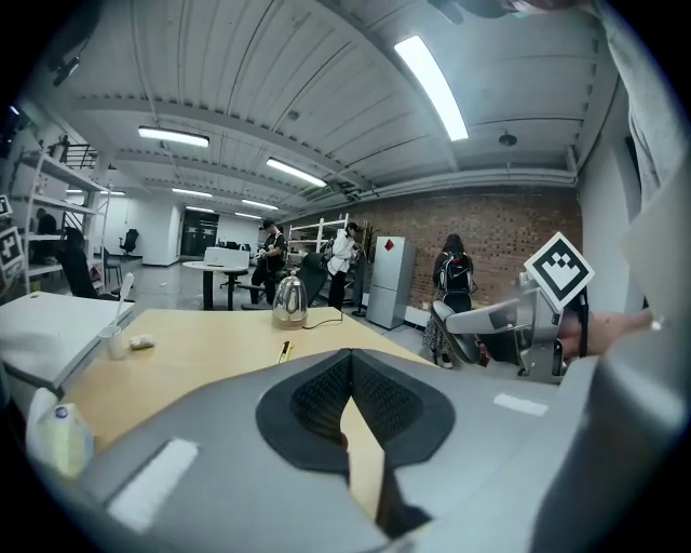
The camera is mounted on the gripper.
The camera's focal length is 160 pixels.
> Which is closer to where the photo was taken from, the surface at <414, 247> or the surface at <214, 325>?
1. the surface at <214, 325>
2. the surface at <414, 247>
1.
> please estimate depth for the surface at <389, 231>
1. 15.1 ft
2. 7.1 ft
3. 10.4 ft
4. 22.1 ft
3.
> How far do you reckon the surface at <452, 178> is from the surface at <438, 212>?
1. 1.0 ft
2. 2.0 ft
2.
> Is the surface at <267, 193> nearer to the camera than the surface at <383, 188>, or the other way round?
1. the surface at <383, 188>
2. the surface at <267, 193>
1.
> How long would a straight line from the surface at <383, 188> to the surface at <414, 247> be?
1. 1.2 ft
2. 4.1 ft
3. 7.6 ft
4. 2.2 ft
2.
